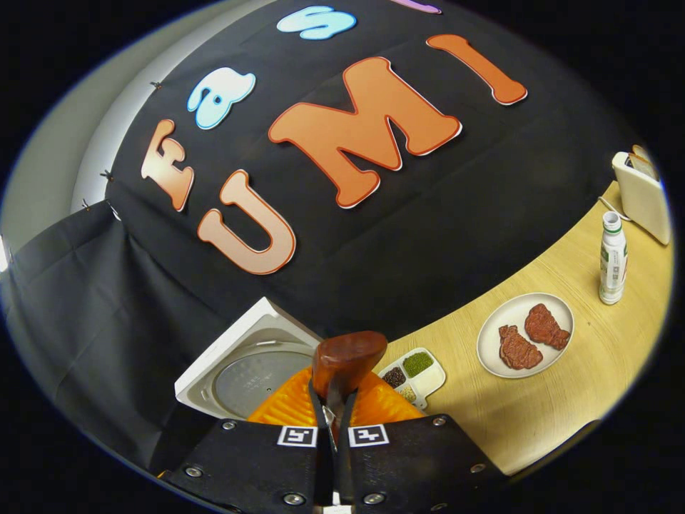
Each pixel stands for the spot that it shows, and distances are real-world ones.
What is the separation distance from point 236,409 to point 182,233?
27.66 inches

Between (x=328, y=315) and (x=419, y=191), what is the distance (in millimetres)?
507

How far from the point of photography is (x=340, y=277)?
641 mm

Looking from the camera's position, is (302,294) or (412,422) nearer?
(412,422)

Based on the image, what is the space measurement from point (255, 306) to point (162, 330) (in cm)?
68.3

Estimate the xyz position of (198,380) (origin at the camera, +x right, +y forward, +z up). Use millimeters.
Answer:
(-170, 196, -167)

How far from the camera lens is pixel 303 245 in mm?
608

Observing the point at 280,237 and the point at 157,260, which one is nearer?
the point at 280,237

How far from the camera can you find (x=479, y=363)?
0.353 m

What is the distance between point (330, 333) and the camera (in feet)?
2.543

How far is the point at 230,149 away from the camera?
497 millimetres

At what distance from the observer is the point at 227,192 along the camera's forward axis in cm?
55.7

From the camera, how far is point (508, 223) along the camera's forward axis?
1.564 ft

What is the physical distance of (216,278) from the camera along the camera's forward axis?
73.2 cm

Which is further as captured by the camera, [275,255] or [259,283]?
[259,283]

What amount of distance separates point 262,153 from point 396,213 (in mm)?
372

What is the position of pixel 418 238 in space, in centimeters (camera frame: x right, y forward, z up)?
(18.8, 54.5, 5.3)

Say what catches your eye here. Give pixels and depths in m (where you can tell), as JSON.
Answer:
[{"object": "table", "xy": [556, 400]}, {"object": "cooker lid", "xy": [250, 364], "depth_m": 0.224}, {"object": "spoon", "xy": [346, 357], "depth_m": 0.080}, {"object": "white bottle", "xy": [612, 260]}, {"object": "white toaster-like box", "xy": [642, 196]}, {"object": "white plate", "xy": [524, 335]}]
